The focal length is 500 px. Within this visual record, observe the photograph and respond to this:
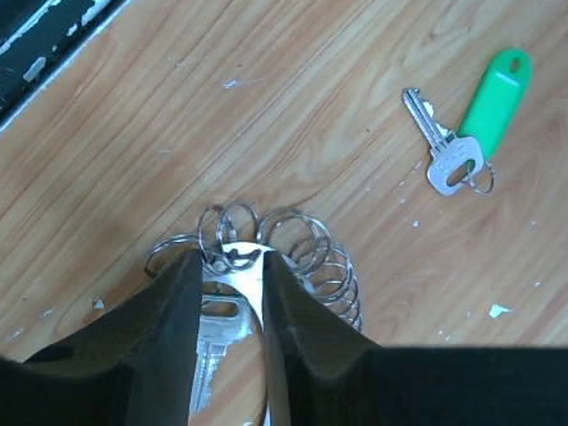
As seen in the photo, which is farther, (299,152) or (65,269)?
(299,152)

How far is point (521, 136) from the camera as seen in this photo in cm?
22.4

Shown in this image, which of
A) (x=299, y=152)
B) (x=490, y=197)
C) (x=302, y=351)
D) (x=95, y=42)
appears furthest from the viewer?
(x=490, y=197)

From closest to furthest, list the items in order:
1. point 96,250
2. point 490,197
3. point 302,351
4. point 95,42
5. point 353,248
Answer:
1. point 302,351
2. point 95,42
3. point 96,250
4. point 353,248
5. point 490,197

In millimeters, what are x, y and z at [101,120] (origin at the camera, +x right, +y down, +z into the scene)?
(-52, -26, 139)

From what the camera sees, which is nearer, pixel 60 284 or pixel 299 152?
pixel 60 284

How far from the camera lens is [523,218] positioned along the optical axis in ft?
0.806

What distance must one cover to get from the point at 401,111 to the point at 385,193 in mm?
32

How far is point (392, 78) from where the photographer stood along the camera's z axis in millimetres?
181

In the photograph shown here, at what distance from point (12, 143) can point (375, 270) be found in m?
0.145

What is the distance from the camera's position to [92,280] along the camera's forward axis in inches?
6.09

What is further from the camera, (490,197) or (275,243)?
(490,197)

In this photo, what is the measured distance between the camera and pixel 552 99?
0.225 meters

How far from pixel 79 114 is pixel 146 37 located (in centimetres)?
2.9

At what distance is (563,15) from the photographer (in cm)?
21.0

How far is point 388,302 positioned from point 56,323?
136mm

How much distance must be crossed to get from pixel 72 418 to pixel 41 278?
11.1cm

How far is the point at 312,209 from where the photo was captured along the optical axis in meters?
0.185

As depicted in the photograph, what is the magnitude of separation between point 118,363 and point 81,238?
91mm

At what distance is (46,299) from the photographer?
15.0cm

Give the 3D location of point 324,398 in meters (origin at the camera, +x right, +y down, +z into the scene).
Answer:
(0.004, 0.017, 0.045)

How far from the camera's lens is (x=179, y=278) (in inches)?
4.62

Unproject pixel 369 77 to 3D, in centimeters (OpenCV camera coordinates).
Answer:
(3.0, -4.8, 17.6)
